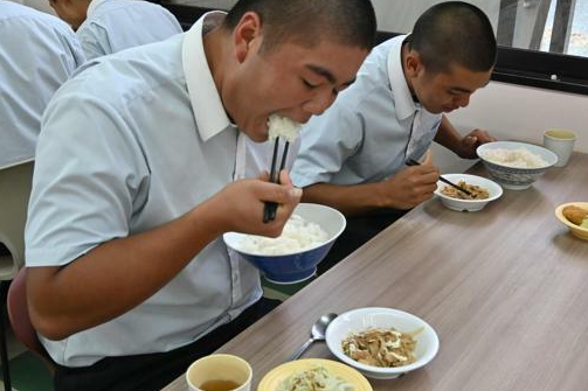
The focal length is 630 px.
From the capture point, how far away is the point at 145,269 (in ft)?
3.46

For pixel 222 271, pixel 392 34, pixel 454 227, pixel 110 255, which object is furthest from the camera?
pixel 392 34

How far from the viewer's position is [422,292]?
1362 mm

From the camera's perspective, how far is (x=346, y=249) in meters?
2.15

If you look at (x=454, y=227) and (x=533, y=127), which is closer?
(x=454, y=227)

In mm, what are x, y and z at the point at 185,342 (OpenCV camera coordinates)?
(-234, 316, 1350)

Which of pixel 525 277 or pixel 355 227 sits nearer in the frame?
pixel 525 277

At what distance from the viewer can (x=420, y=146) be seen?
226 centimetres

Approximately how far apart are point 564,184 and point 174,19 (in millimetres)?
2145

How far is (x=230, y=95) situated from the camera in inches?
47.2

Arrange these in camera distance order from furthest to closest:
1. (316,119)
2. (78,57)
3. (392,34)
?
(392,34) → (78,57) → (316,119)

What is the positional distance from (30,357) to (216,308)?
135 centimetres

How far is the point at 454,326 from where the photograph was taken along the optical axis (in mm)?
1246

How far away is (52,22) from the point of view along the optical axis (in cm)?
233

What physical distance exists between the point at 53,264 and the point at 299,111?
506mm

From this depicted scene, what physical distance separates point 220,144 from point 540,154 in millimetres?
1302

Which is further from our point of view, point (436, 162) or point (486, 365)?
point (436, 162)

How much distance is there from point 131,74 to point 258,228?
1.30 feet

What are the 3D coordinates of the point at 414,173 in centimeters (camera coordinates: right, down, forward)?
(34, -6, 178)

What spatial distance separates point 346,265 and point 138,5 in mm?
2230

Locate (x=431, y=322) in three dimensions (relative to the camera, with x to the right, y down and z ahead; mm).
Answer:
(274, 253, 1257)

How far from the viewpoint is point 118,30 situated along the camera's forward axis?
9.97ft

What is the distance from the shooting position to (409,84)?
79.0 inches
